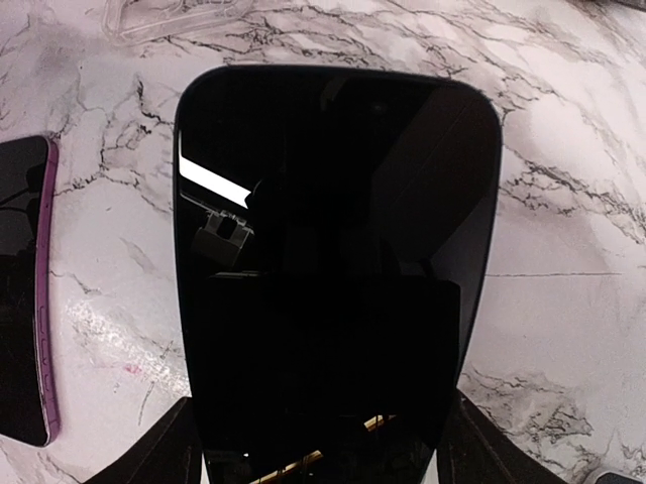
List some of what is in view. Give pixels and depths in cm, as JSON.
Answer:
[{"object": "black phone", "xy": [323, 252], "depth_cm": 7.7}]

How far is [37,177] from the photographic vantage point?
0.120m

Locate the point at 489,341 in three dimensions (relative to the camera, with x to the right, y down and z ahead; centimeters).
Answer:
(7.2, 4.2, 12.7)

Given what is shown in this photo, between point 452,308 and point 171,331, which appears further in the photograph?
point 171,331

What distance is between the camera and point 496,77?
0.141m

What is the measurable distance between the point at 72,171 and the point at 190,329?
10.6cm

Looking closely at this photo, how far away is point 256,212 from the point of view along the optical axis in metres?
0.075

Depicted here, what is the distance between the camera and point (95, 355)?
0.121m

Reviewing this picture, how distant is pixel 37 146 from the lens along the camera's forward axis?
4.78 inches

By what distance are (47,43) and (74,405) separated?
19.2cm

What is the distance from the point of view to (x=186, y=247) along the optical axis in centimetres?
7.6

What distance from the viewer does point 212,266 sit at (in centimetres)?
7.7

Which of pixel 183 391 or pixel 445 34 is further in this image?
pixel 445 34

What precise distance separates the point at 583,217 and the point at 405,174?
12.9 cm

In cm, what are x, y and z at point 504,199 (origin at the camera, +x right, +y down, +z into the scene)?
(8.1, -1.7, 13.4)

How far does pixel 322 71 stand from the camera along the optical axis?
6.6 cm

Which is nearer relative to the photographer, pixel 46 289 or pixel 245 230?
pixel 245 230
